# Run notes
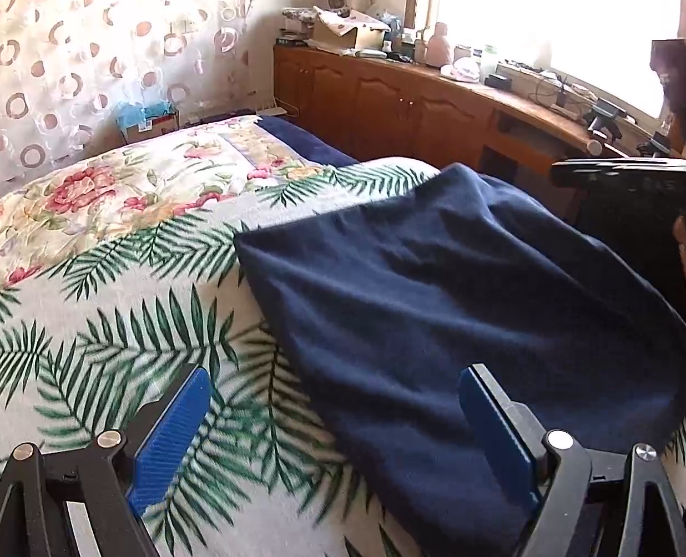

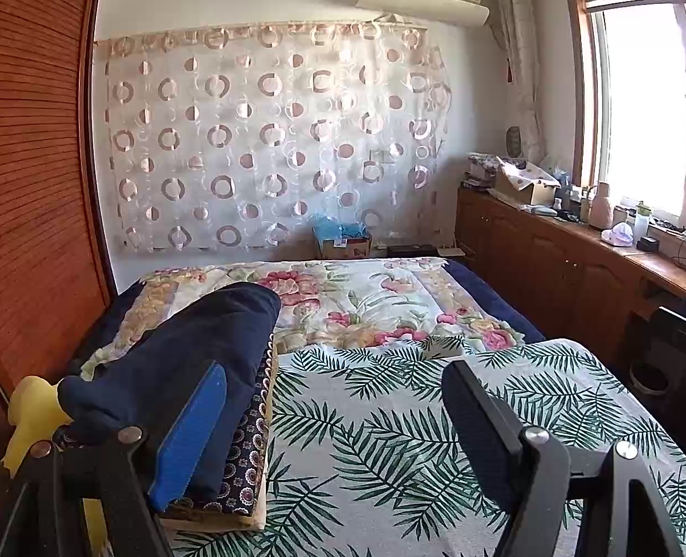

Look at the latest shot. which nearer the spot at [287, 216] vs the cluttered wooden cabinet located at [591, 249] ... cluttered wooden cabinet located at [591, 249]
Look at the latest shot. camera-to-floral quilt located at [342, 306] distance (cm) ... 116
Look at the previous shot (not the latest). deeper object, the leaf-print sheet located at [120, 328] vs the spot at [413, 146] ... spot at [413, 146]
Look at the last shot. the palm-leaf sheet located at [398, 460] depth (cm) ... 31
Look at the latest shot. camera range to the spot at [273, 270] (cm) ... 141
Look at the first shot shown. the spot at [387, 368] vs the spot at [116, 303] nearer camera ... spot at [387, 368]
